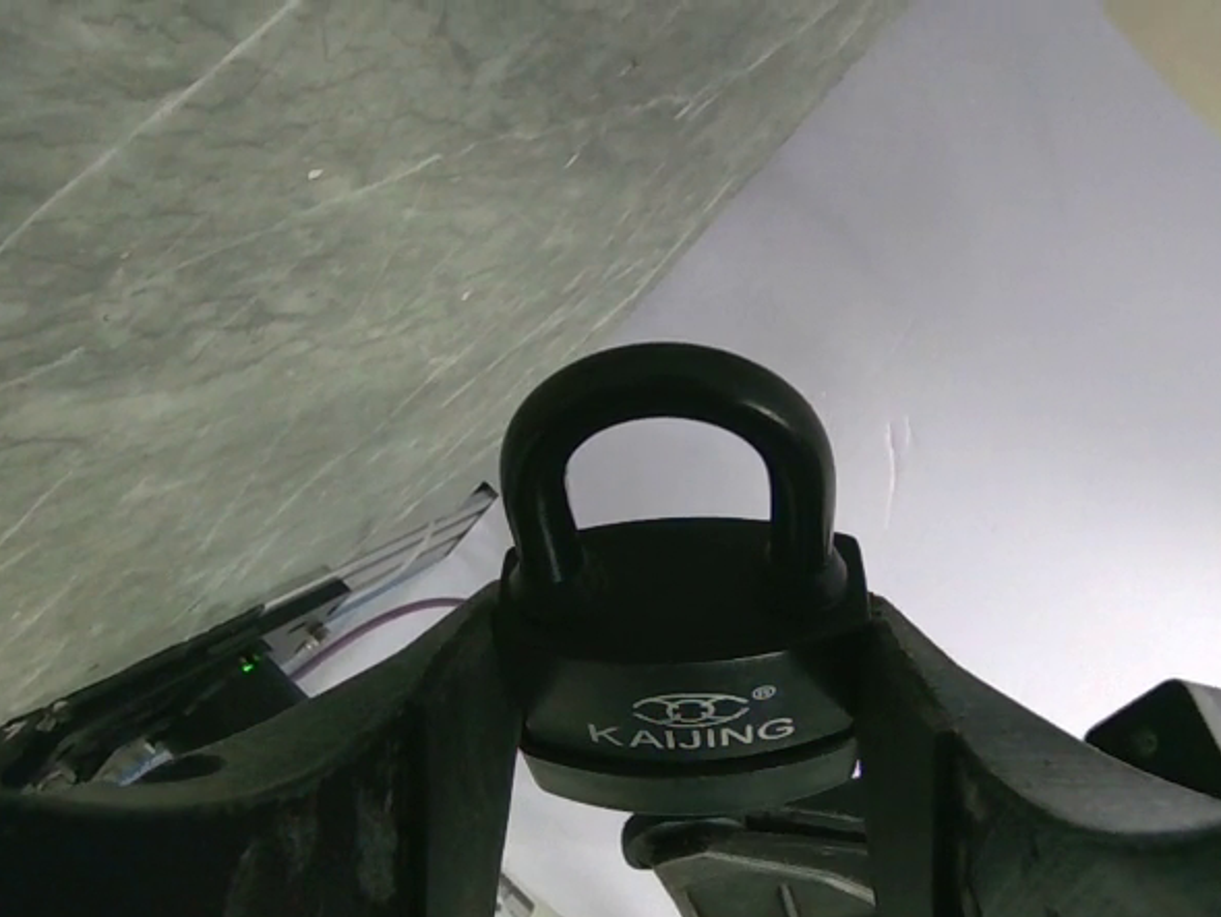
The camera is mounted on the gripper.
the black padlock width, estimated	5.1 centimeters
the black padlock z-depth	12.0 centimeters
